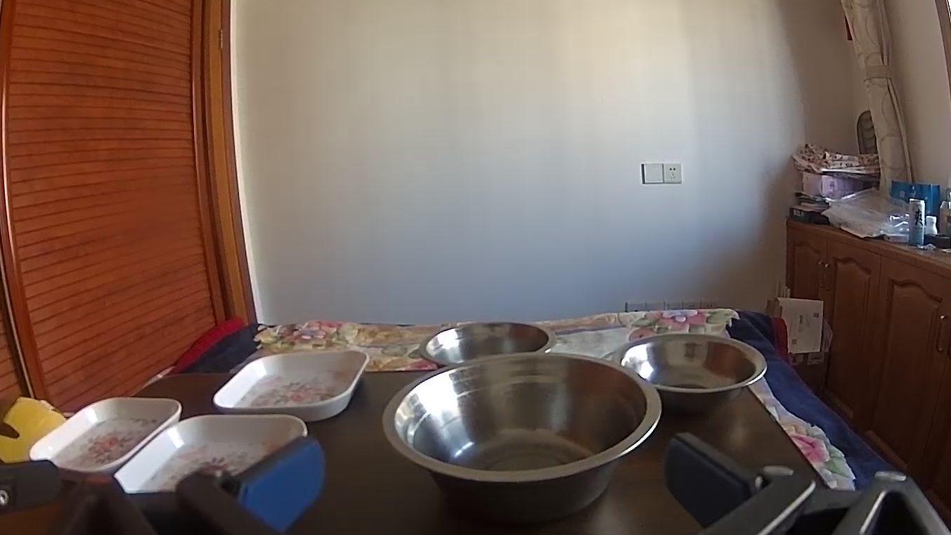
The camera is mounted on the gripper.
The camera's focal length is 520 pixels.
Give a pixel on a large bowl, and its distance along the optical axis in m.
[521, 427], 0.379 meters
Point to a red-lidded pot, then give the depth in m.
No red-lidded pot in view, so I can't say.
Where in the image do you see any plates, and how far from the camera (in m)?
[292, 384], 0.509 meters
